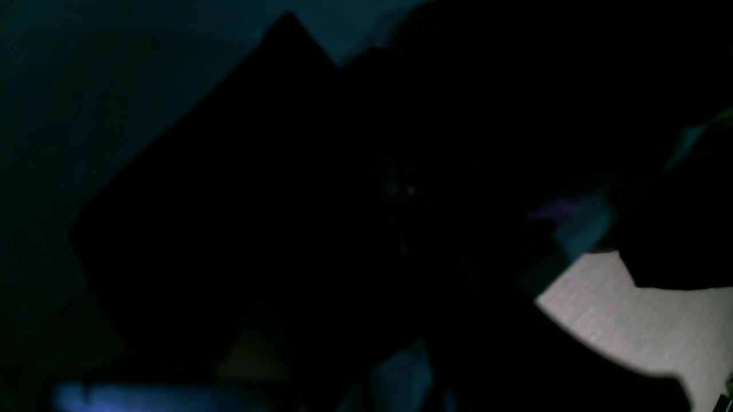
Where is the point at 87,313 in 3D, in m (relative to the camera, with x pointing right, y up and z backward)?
(-0.152, -0.056, -0.164)

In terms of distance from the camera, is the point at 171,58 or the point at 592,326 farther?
the point at 592,326

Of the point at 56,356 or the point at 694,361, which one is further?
the point at 694,361

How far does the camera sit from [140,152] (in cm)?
17.7

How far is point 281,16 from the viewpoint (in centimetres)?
19.7

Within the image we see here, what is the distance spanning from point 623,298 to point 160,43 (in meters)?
1.461

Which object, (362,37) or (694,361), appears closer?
(362,37)

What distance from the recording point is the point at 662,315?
113.6 centimetres

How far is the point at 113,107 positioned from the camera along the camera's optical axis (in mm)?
180

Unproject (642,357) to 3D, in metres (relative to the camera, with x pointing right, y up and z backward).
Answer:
(0.967, -0.532, -1.099)

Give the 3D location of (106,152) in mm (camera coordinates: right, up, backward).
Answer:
(-153, 33, -176)

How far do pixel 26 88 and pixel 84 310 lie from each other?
0.132 meters

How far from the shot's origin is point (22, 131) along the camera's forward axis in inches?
6.73

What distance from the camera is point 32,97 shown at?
17.4cm

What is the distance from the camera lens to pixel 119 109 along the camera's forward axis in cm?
18.0

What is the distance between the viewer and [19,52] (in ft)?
0.575

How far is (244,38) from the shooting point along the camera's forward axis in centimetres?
19.8

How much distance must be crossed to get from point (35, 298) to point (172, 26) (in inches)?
6.84

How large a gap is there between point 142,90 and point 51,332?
5.58 inches

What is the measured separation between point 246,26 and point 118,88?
8.5 cm
